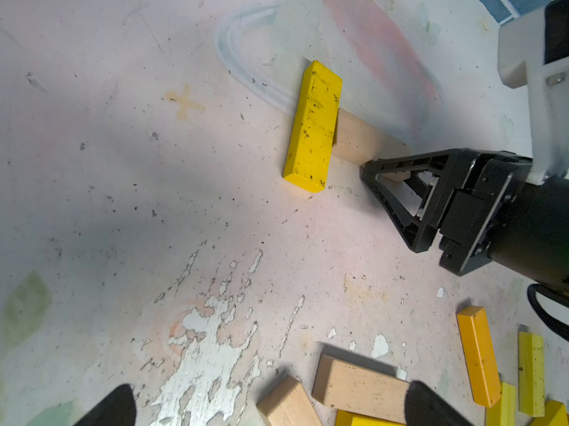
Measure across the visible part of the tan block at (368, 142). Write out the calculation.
Physical size ≈ 3.3 cm
Endpoints: (356, 164), (377, 128)
Size in pixels = √((377 - 356)² + (164 - 128)²) = 42 px
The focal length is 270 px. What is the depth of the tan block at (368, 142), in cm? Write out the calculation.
Distance = focal length × physical size / size in pixels = 270 × 3.3 / 42 = 21.2 cm
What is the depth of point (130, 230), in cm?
15.1
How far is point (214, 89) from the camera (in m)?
0.18
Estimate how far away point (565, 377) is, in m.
0.41
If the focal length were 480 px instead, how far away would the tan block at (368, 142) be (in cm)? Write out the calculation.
Distance = focal length × physical size / size in pixels = 480 × 3.3 / 42 = 37.7 cm
